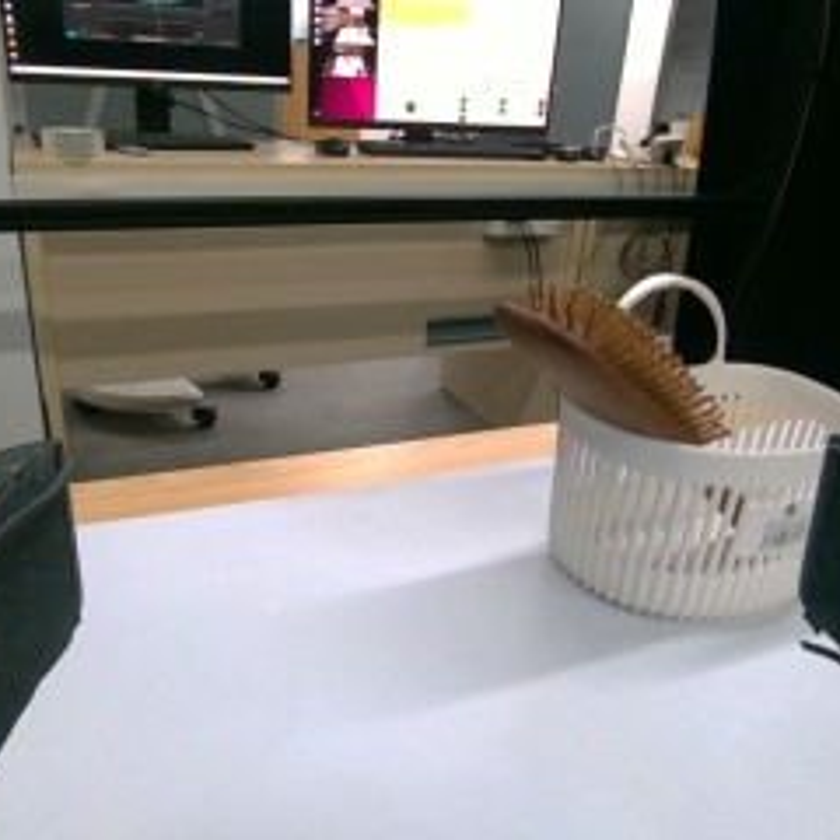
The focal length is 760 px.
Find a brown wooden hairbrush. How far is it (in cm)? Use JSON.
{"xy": [628, 379], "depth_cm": 33.1}
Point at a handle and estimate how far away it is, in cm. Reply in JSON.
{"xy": [663, 281], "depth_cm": 42.0}
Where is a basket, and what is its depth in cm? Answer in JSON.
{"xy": [680, 516], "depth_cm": 36.3}
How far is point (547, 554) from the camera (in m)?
0.444
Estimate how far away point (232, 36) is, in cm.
166.2
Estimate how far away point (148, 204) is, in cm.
108.1
